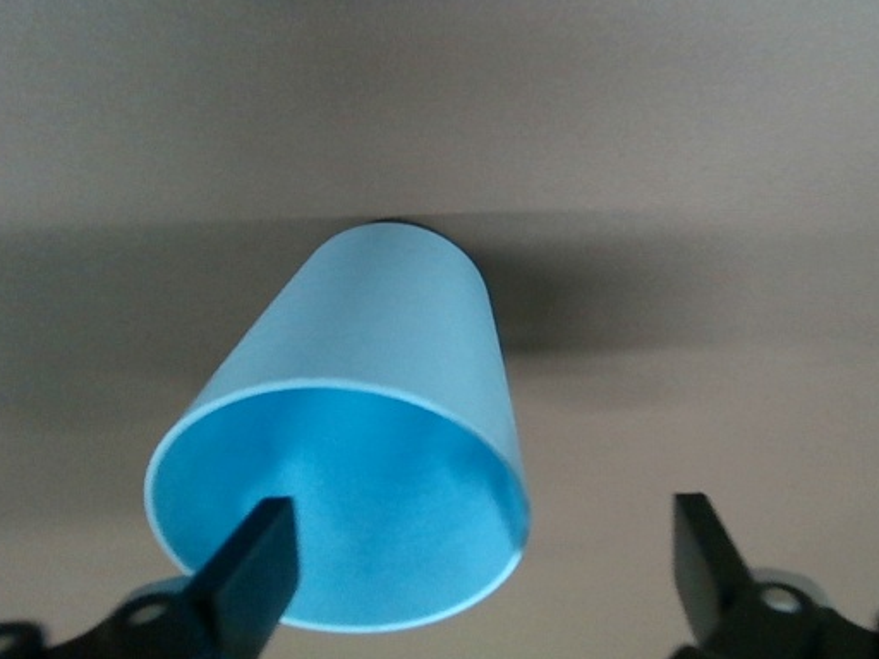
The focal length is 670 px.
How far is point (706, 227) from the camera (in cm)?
19.5
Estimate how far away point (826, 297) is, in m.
0.210
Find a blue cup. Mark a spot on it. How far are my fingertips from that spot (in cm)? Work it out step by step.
Where the fingertips would meet: at (487, 505), depth ≈ 16.4 cm
Blue cup: at (392, 491), depth ≈ 18.0 cm
Forward = object depth − fingertip depth = 18.0 − 16.4 = 1.6 cm
Right of the fingertips ≈ -2.7 cm
Down from the fingertips ≈ 0.2 cm
Total distance = √(forward² + right² + down²) = √(1.6² + (-2.7)² + 0.2²) = 3.1 cm
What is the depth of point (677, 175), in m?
0.187
